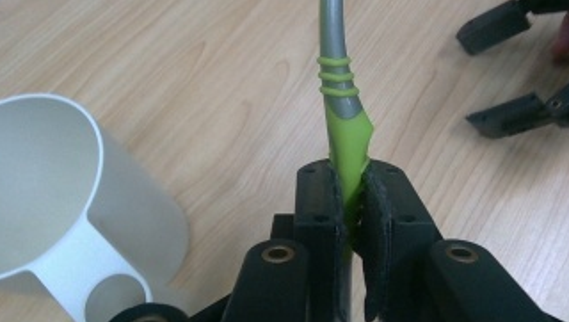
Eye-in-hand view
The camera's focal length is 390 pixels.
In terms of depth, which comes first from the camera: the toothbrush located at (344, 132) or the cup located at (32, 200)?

The toothbrush, by the look of it.

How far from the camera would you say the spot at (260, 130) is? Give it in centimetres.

25.8 centimetres.

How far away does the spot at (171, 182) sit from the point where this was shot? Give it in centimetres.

Estimated at 24.9 centimetres.

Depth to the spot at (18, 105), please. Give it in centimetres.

16.6 centimetres, roughly.

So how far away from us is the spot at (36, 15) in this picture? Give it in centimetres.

It's 33.5 centimetres away.

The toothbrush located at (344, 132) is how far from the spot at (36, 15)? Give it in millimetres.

approx 343 millimetres

